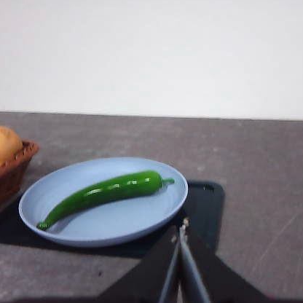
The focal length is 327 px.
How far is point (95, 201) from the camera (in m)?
0.404
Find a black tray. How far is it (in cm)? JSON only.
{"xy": [207, 209], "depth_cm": 41.0}
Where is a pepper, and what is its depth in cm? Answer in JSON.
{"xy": [105, 195], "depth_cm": 40.6}
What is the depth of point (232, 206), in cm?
41.8
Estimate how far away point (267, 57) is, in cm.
67.8
